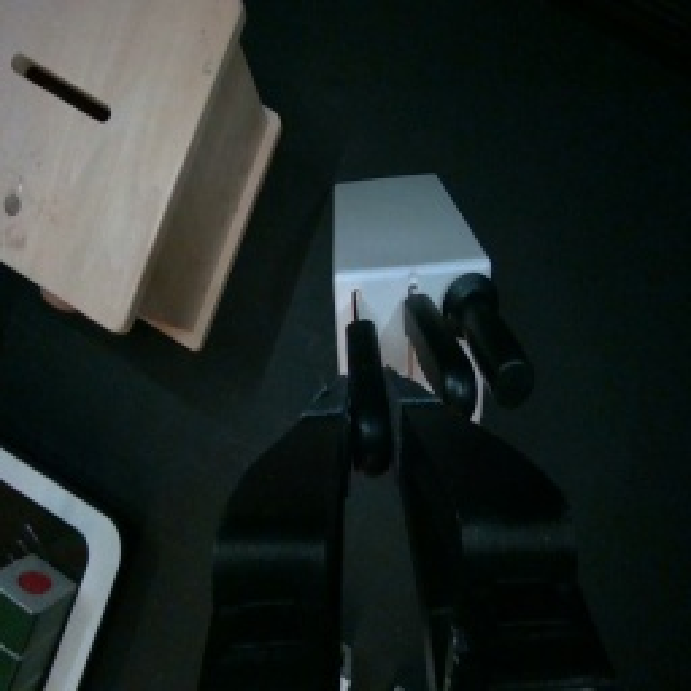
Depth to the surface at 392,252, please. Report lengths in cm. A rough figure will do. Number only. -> 20
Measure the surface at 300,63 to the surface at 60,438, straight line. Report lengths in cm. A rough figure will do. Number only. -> 29
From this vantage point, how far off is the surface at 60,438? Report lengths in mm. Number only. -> 327
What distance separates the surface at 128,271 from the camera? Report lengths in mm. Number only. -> 214
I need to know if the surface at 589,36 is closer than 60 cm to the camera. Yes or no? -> yes
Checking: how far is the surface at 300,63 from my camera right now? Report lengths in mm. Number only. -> 330
